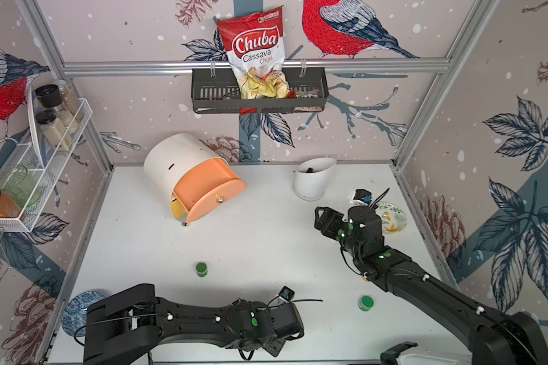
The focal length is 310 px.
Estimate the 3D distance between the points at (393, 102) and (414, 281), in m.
0.76
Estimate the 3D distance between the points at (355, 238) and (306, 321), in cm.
31.7
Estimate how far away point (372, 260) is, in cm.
62.8
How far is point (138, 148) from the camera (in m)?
1.22
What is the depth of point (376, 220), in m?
0.64
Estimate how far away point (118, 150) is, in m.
1.22
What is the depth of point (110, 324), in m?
0.45
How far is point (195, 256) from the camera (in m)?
0.97
